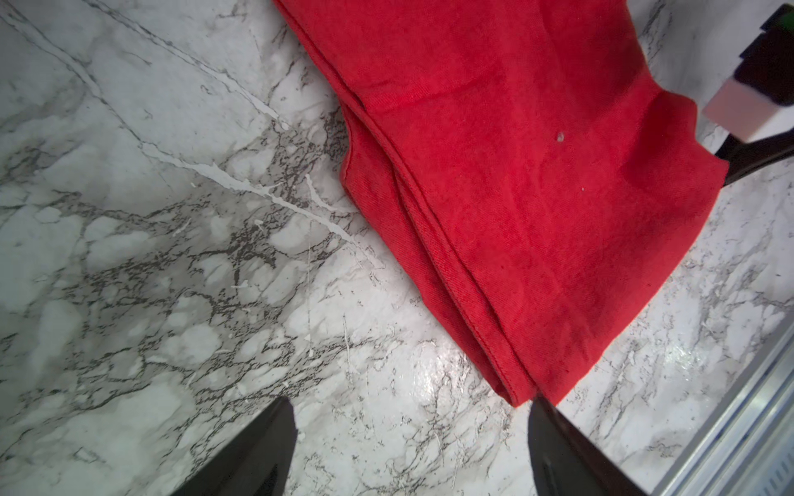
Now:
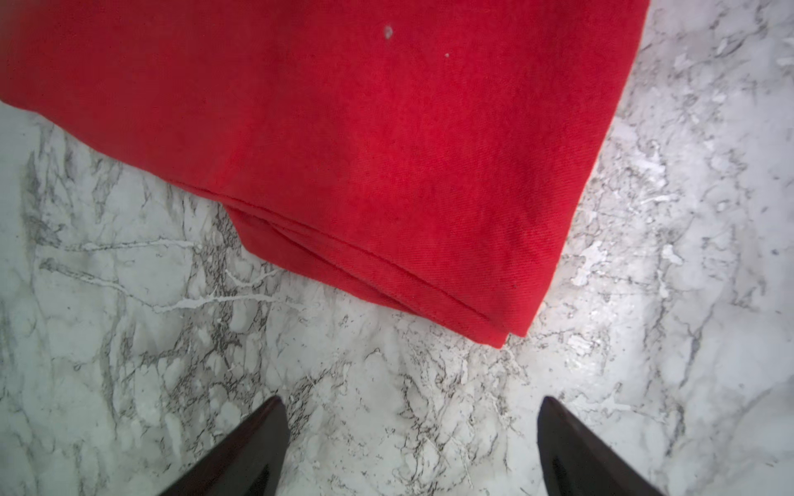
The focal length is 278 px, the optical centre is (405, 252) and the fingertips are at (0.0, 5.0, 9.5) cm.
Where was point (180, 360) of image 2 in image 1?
[148, 237]
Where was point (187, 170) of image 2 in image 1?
[352, 64]
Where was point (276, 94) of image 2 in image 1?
[470, 92]
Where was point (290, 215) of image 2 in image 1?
[427, 195]
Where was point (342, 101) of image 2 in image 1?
[514, 151]
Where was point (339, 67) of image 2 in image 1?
[521, 123]
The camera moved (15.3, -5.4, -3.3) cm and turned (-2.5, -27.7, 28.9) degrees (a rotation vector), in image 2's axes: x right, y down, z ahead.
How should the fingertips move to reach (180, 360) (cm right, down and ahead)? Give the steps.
Match in image 1: (148, 237)
Lens distortion: small
With the camera's turn undone = (148, 237) rotated by (2.5, 27.7, -28.9) degrees = (342, 298)
Shift in x = 342 - 180 = 162 px
Pixels from centre = 342 - 405 = -63 px
Depth = (focal length · move right - pixels from centre · move ahead) / shift = (278 · 15.3 - (-63) · (-3.3)) / 162 = (4253.4 - 207.9) / 162 = 4045.5 / 162 = 25.0 cm
Right of the camera ≈ -20.4 cm
Down from the camera ≈ 9.1 cm
From the fingertips = (right, down, depth) - fingertips = (-20.4, 9.1, 25.0) - (0.0, 5.0, 9.5) = (-20.4, 4.1, 15.5) cm
If I closed now, would that point be between the fingertips? no
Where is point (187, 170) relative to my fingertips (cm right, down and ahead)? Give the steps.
Match in image 1: (352, 64)
Lens distortion: small
With the camera's turn undone = (352, 64) rotated by (2.5, 27.7, -28.9) degrees = (396, 72)
Shift in x = 396 - 187 = 209 px
Pixels from centre = 396 - 405 = -9 px
Depth = (focal length · move right - pixels from centre · move ahead) / shift = (278 · 15.3 - (-9) · (-3.3)) / 209 = (4253.4 - 29.7) / 209 = 4223.7 / 209 = 20.2 cm
Right of the camera ≈ -15.9 cm
Down from the camera ≈ -5.7 cm
From the fingertips = (right, down, depth) - fingertips = (-15.9, -5.7, 20.2) - (0.0, 5.0, 9.5) = (-15.9, -10.7, 10.7) cm
If I closed now, would that point be between the fingertips? no
